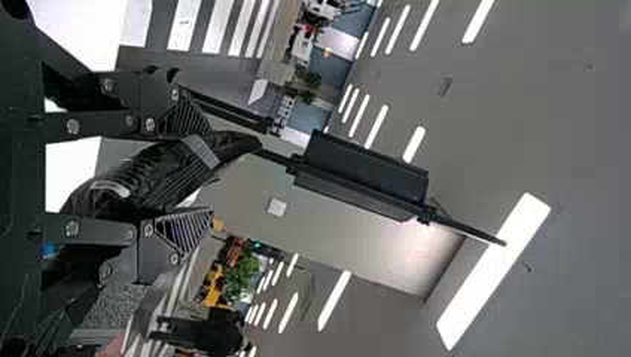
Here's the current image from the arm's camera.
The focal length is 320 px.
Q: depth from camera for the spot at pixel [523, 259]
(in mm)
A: 2007mm.
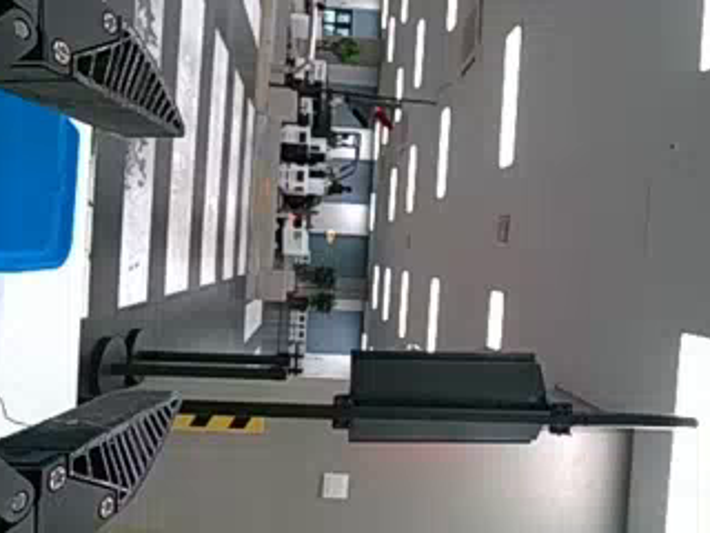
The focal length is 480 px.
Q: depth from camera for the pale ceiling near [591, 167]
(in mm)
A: 2992mm.
